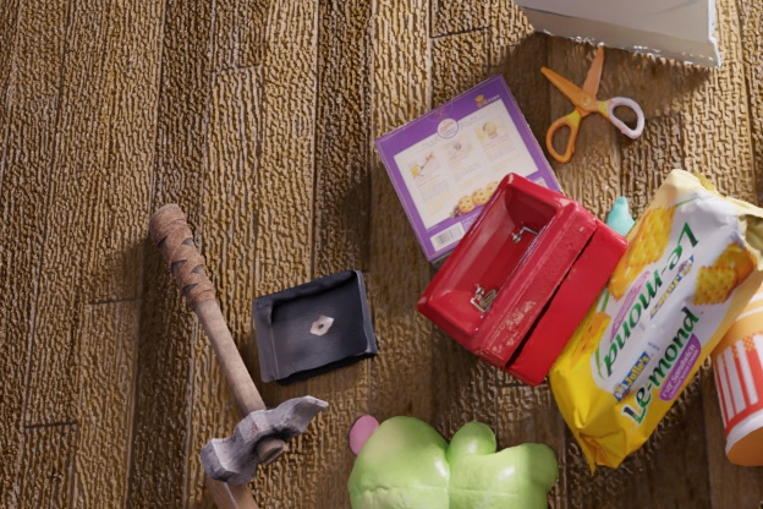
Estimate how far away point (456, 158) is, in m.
1.06
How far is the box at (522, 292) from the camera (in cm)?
97.8
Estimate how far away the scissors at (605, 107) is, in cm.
108.9
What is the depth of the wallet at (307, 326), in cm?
108.2
